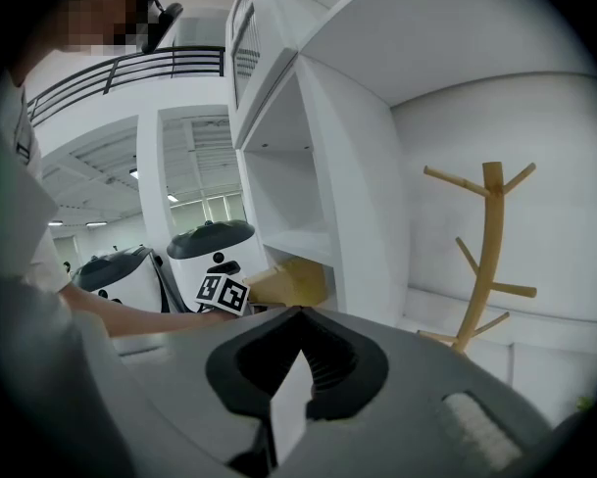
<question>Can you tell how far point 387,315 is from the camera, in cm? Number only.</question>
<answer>25.2</answer>
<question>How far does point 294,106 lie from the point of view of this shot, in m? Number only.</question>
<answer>0.190</answer>
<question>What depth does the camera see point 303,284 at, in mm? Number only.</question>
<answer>421</answer>
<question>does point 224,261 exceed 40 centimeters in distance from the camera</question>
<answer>yes</answer>
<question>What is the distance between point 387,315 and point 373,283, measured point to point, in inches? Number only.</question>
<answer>5.0</answer>
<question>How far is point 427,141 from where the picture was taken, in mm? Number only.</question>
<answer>193</answer>
